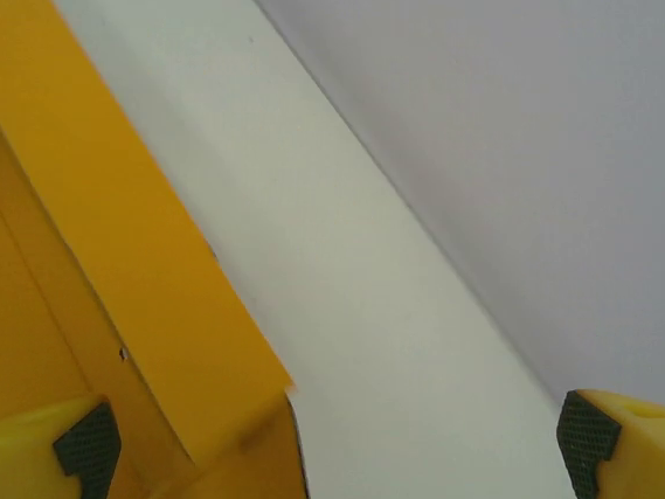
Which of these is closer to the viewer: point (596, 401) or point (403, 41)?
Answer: point (596, 401)
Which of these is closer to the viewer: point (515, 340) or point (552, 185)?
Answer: point (552, 185)
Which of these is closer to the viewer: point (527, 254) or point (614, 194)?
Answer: point (614, 194)
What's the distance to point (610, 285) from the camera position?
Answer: 16.4 inches
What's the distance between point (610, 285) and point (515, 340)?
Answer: 4.5 inches
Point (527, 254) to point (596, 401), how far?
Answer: 15.2 inches
